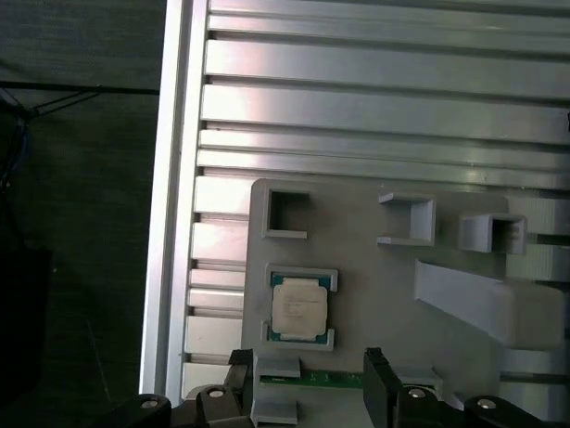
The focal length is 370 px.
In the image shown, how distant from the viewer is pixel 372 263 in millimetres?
306

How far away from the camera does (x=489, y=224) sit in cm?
26.9

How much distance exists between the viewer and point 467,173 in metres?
0.316

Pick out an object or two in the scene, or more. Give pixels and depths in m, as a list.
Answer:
- thin green memory stick (311,377): 0.290 m

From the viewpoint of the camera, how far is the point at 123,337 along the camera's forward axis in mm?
1136

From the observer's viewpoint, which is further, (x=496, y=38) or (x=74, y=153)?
(x=74, y=153)

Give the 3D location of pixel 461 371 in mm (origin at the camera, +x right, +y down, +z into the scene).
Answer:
(148, 132, 303)

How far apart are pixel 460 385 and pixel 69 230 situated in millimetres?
1200

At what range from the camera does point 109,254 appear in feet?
3.788

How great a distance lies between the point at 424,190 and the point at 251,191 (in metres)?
0.147

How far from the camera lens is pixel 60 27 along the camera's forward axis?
3.960 feet

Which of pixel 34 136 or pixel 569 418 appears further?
pixel 34 136

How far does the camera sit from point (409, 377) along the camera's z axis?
0.285m

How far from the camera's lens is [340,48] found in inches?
12.64

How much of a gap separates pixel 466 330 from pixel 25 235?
130.1 cm

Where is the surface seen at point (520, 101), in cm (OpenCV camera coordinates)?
(20.8, -9.9, 32.2)

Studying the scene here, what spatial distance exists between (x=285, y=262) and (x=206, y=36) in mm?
209
